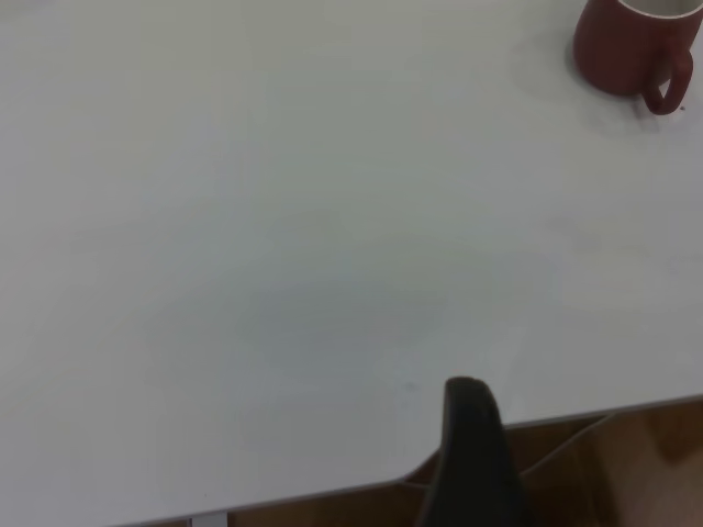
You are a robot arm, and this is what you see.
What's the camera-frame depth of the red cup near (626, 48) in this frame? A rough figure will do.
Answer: Approximately 0.54 m.
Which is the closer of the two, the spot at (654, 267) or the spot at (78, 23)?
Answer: The spot at (654, 267).
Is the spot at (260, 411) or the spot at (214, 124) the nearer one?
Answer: The spot at (260, 411).
